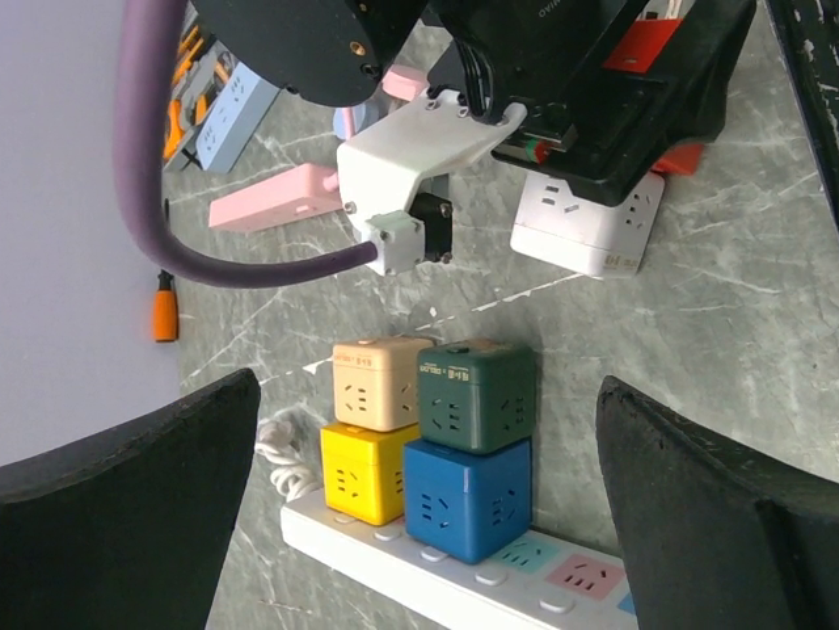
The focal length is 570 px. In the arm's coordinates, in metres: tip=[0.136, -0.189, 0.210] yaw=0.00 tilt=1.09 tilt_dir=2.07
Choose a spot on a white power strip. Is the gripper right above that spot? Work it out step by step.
White power strip: at (551, 584)
Where the gripper would land: (694, 355)
Offset right in the picture ≈ -0.057 m
Offset up in the picture ≈ -0.123 m
Picture right, in the arm's axes = (cos(yaw), sin(yaw)) = (cos(0.00), sin(0.00)) = (1.000, 0.000)
Picture up, in the arm's axes = (-sin(yaw), cos(yaw)) = (0.000, 1.000)
Move = offset right × picture right + offset up × picture up = -0.057 × (1.000, 0.000) + (-0.123) × (0.000, 1.000) = (-0.057, -0.123) m
Goal = tip + move = (0.136, -0.189) + (-0.057, -0.123) = (0.079, -0.312) m
Length of the move = √((-0.057)² + (-0.123)²) = 0.136 m
Lined up (within 0.02 m)? 0.136 ≥ 0.02, so no
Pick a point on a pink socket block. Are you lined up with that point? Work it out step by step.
Pink socket block: at (295, 196)
Where the gripper would land: (694, 355)
Offset right in the picture ≈ -0.281 m
Offset up in the picture ≈ 0.112 m
Picture right, in the arm's axes = (cos(yaw), sin(yaw)) = (cos(0.00), sin(0.00)) = (1.000, 0.000)
Picture up, in the arm's axes = (-sin(yaw), cos(yaw)) = (0.000, 1.000)
Move = offset right × picture right + offset up × picture up = -0.281 × (1.000, 0.000) + 0.112 × (0.000, 1.000) = (-0.281, 0.112) m
Goal = tip + move = (0.136, -0.189) + (-0.281, 0.112) = (-0.145, -0.077) m
Length of the move = √((-0.281)² + 0.112²) = 0.302 m
Lined up (within 0.02 m)? 0.302 ≥ 0.02, so no
